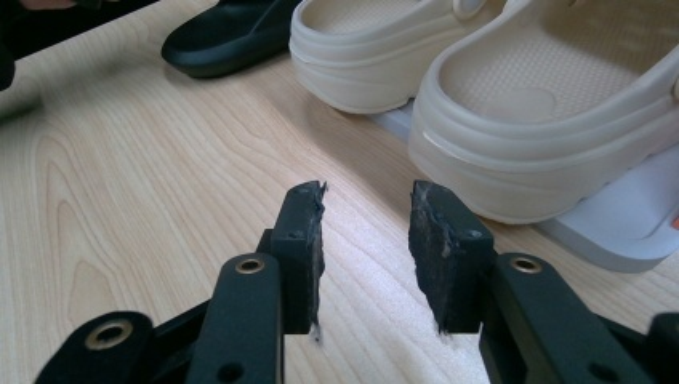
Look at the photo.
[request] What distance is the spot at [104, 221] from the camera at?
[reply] 21.4 cm
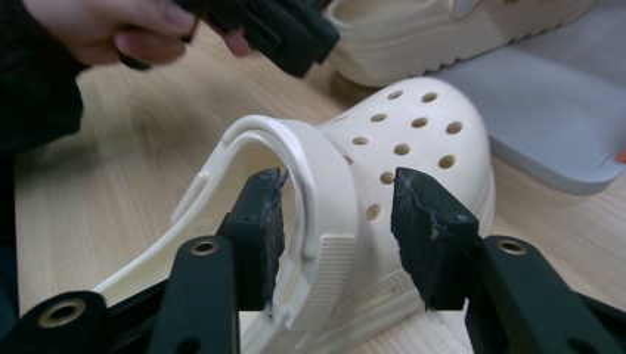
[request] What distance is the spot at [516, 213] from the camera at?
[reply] 19.5 cm
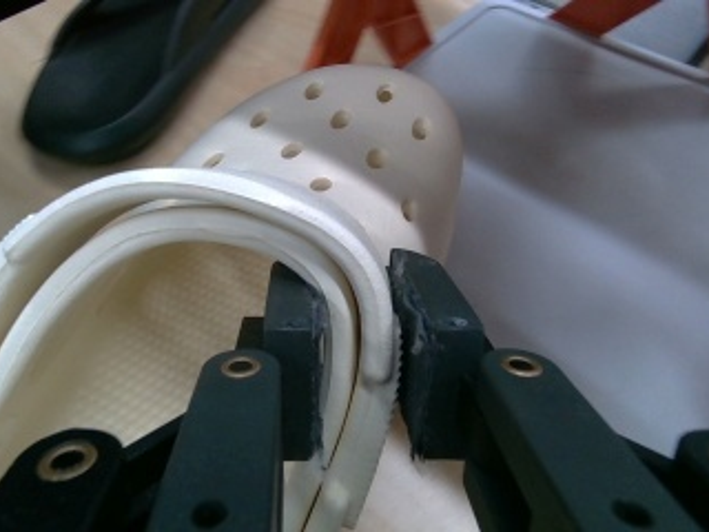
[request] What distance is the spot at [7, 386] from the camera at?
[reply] 8.7 cm
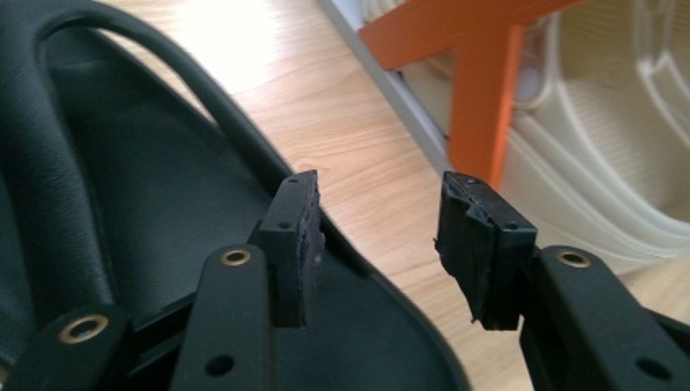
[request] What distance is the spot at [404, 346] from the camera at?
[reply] 15.1 cm
